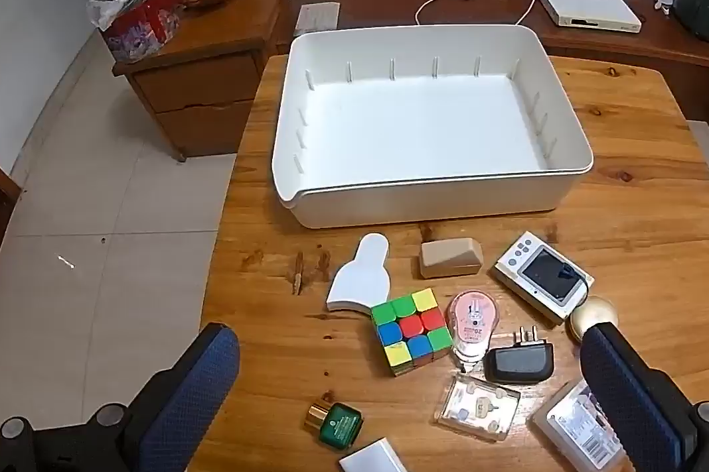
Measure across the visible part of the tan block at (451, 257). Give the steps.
Actual size ≈ 6.0 cm
Edges: (418, 261), (482, 254)
Size in pixels = √((482 − 418)² + (261 − 254)²) = 64 px
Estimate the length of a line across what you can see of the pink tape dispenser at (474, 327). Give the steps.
Actual size ≈ 6.7 cm
Edges: (467, 290), (481, 360)
Size in pixels = √((481 − 467)² + (360 − 290)²) = 71 px
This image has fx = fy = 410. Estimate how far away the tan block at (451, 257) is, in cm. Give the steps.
Distance = focal length × actual size / size in pixels = 410 × 6.0 / 64 = 38.4 cm
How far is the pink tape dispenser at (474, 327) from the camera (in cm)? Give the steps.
Distance = focal length × actual size / size in pixels = 410 × 6.7 / 71 = 38.7 cm
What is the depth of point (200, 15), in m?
0.993
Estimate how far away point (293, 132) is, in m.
0.448
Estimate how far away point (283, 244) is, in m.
0.422
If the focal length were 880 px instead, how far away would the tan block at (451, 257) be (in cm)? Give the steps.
Distance = focal length × actual size / size in pixels = 880 × 6.0 / 64 = 82.5 cm
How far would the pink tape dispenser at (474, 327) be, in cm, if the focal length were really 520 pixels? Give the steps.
Distance = focal length × actual size / size in pixels = 520 × 6.7 / 71 = 49.1 cm
